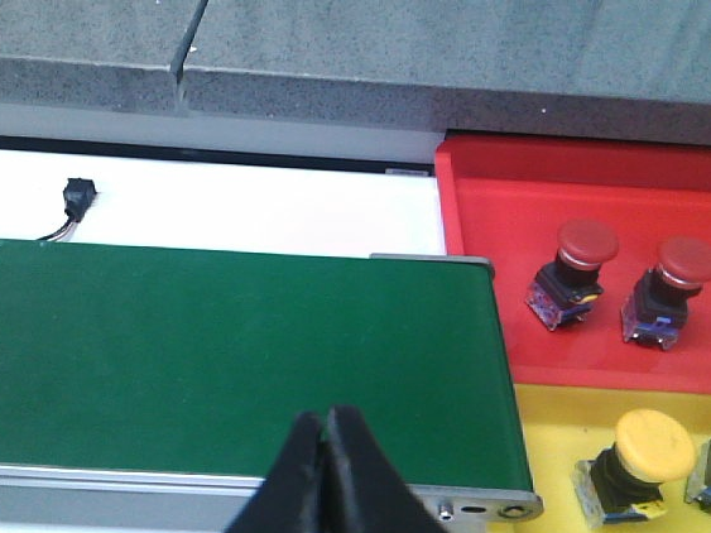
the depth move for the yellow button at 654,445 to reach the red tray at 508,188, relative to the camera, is farther
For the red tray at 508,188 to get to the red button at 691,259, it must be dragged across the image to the right.
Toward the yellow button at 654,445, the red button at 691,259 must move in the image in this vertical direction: down.
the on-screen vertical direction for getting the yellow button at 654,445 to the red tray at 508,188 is up
